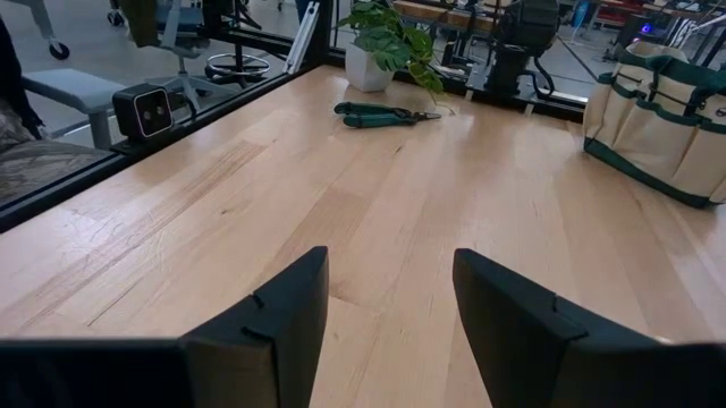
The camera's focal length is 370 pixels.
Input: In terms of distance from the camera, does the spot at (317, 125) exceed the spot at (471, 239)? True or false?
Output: True.
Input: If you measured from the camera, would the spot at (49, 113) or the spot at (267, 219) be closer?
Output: spot at (267, 219)
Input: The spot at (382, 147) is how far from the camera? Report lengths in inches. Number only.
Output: 17.9
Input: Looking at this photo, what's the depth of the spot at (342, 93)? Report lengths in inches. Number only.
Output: 23.7
